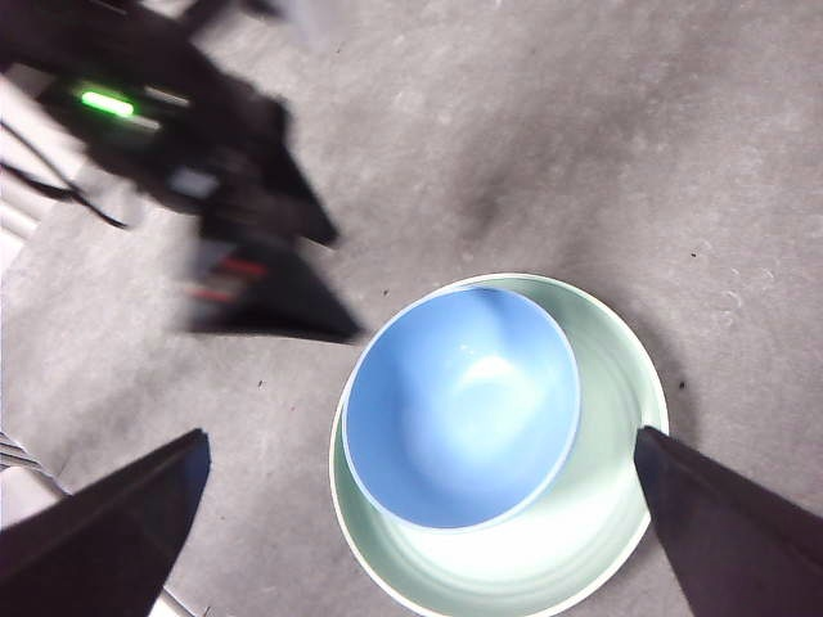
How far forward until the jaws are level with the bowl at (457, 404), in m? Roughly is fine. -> Looks like 0.21 m.
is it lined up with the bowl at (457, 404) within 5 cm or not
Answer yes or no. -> no
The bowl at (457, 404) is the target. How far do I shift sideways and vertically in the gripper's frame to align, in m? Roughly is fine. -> You'd move 0.02 m to the right and 0.12 m down.
